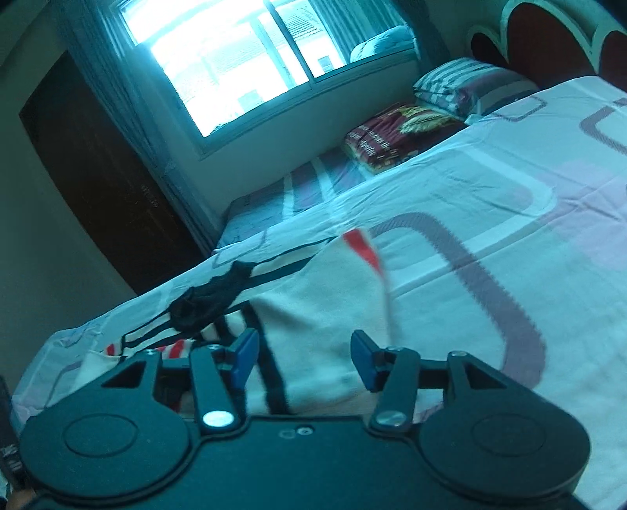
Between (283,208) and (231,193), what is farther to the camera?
(231,193)

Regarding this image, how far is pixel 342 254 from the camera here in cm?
30.9

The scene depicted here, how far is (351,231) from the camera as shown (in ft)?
1.105

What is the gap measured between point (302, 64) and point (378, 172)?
1.018 m

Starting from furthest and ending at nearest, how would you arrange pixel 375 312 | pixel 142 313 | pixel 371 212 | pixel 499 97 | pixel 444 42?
pixel 444 42
pixel 499 97
pixel 142 313
pixel 371 212
pixel 375 312

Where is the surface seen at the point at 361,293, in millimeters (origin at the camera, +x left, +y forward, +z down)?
(-47, 265, 23)

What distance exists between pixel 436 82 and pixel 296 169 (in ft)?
3.399

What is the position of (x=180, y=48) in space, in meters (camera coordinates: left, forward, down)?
(0.887, 1.437, -1.498)

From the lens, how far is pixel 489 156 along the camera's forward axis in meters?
0.362

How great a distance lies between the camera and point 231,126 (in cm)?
168.1

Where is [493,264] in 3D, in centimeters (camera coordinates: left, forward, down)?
(-16.6, 22.7, -0.3)

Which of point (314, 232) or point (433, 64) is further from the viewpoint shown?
point (433, 64)

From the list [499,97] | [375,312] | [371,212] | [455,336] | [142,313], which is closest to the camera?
[455,336]

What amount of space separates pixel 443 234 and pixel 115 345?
1.790 feet

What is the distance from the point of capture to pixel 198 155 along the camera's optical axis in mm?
1720

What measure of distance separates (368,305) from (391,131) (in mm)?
1215

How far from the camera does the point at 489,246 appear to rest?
24.6cm

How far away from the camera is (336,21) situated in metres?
2.104

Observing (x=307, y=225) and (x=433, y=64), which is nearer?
(x=307, y=225)

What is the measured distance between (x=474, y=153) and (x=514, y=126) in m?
0.115

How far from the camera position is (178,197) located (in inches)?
66.34

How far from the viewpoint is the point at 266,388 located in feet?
0.730

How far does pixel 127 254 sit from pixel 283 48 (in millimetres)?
1876
